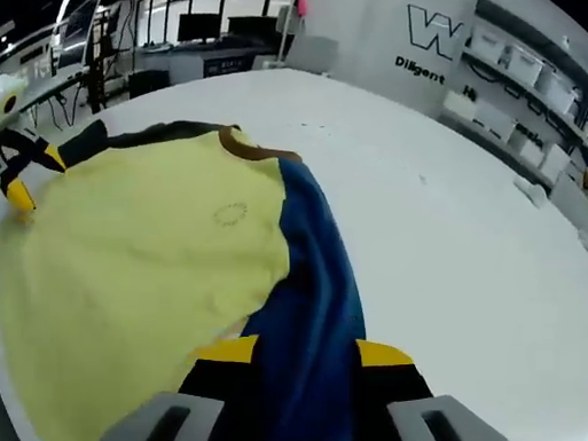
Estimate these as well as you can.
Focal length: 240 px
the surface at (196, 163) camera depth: 27.9 cm
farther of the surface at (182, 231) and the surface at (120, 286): the surface at (182, 231)
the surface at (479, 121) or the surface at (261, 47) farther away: the surface at (261, 47)
